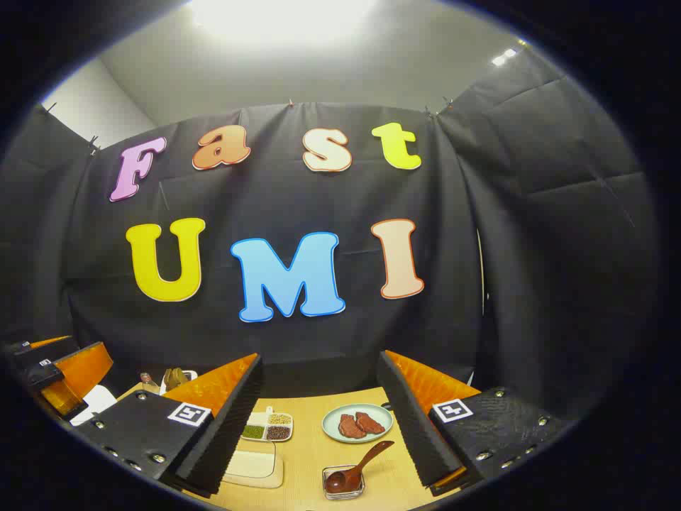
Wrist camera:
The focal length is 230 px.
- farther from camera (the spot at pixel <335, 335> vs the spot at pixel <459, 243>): The spot at pixel <459, 243>.
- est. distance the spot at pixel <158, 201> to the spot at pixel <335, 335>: 82.3 cm.
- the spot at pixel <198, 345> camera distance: 59.0 cm.
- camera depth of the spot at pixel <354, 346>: 70.6 cm.
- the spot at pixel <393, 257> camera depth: 77.8 cm.
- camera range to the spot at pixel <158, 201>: 60.0 cm.
